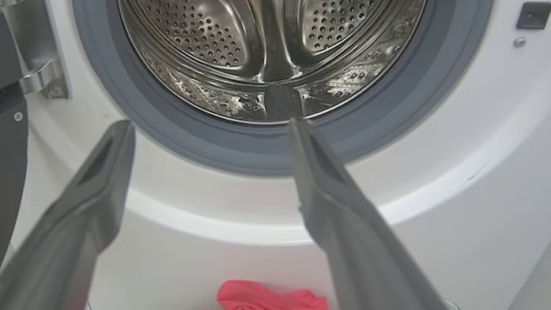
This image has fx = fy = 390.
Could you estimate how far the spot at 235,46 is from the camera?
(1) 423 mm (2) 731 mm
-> (2)
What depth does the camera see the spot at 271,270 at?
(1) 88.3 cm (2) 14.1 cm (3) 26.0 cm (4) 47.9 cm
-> (4)
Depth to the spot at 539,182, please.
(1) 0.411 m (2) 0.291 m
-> (1)
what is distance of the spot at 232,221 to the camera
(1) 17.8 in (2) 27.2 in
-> (1)
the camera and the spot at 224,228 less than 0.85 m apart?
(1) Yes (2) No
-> (1)
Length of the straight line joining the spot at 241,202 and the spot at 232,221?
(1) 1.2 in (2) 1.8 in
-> (1)
